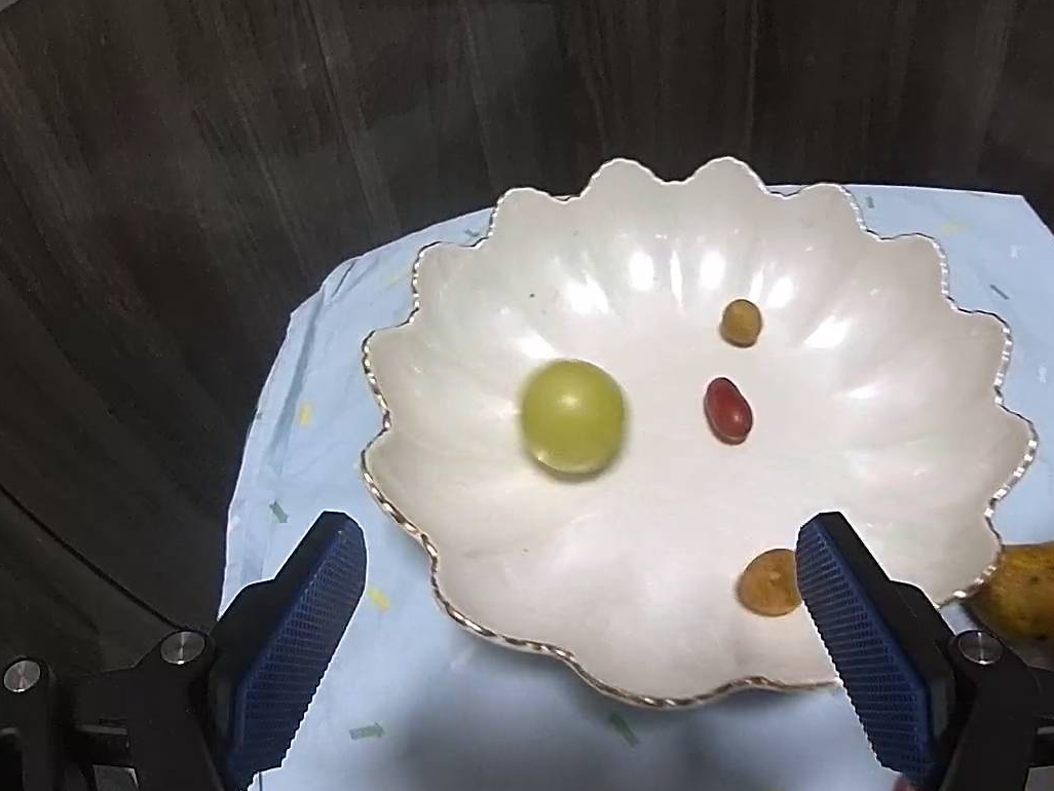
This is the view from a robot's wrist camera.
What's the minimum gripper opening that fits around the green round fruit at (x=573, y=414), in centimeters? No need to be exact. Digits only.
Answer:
4
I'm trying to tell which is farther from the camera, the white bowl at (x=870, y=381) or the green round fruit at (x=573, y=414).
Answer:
white bowl
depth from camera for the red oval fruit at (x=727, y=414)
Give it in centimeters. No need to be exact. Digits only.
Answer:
28
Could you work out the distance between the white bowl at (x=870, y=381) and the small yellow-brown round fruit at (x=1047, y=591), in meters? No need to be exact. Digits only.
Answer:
0.14
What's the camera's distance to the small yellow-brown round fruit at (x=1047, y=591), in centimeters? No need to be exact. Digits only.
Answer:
19
